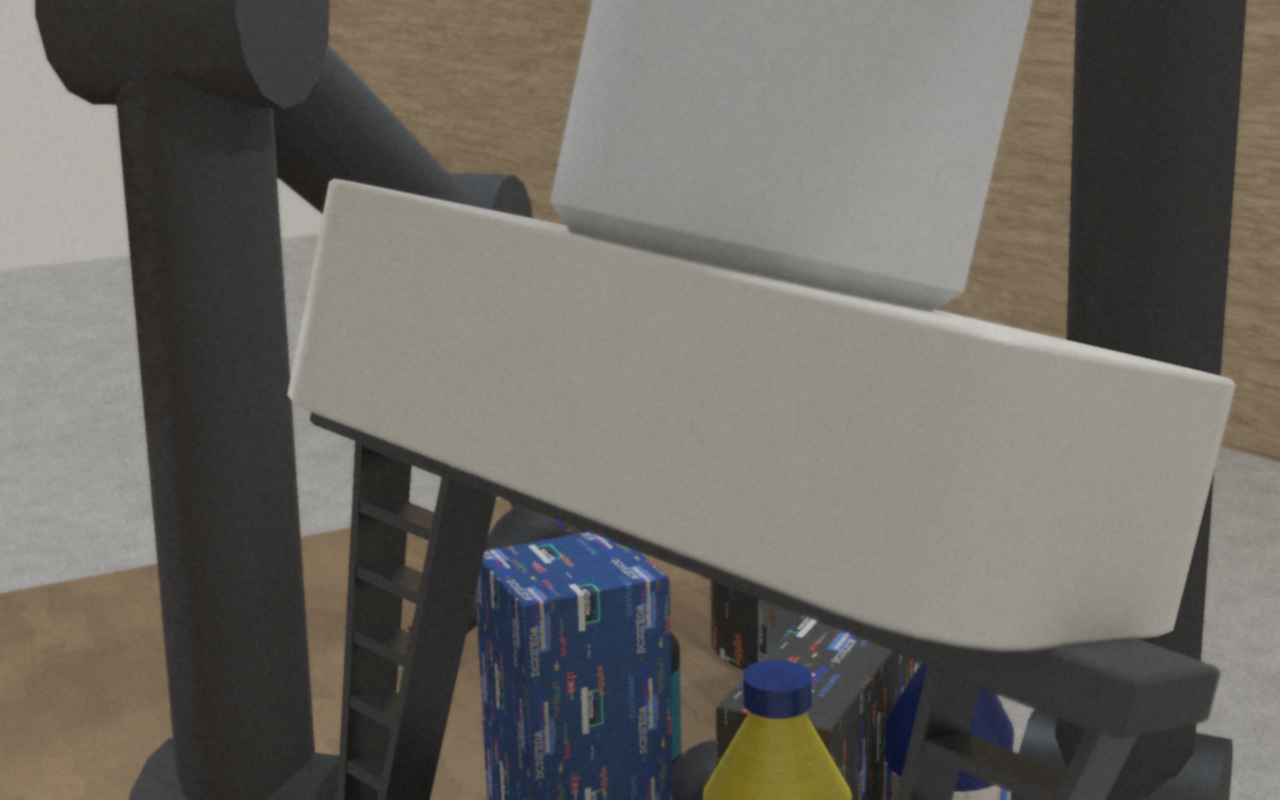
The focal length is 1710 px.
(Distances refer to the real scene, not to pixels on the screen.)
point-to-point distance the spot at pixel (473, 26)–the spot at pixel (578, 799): 441.0 cm
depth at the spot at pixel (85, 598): 131.1 cm
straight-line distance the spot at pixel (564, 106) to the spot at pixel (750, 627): 375.3 cm
